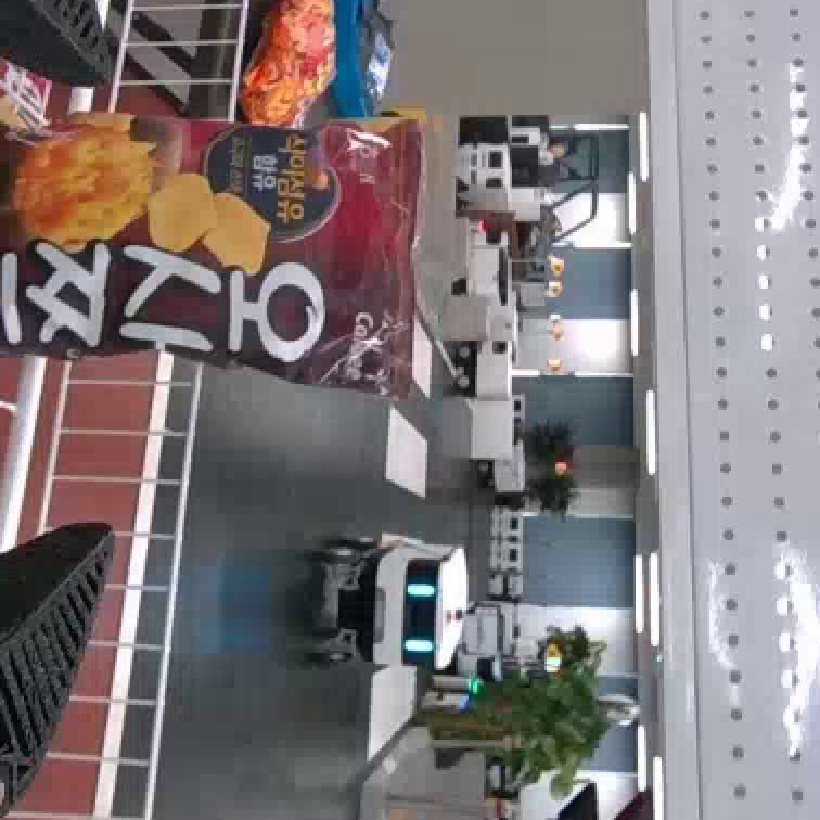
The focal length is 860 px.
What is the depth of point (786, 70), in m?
0.470
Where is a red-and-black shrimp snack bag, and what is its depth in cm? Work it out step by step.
Position in the image: (218, 241)
Endpoints: (172, 349), (184, 122)
Apparent size = √((184 - 172)² + (349 - 122)²) = 227 px
True size ≈ 11.6 cm
Distance from the camera = focal length · true size / apparent size = 860 · 11.6 / 227 = 43.9 cm
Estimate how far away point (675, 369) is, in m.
0.435
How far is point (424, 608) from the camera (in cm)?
404.7
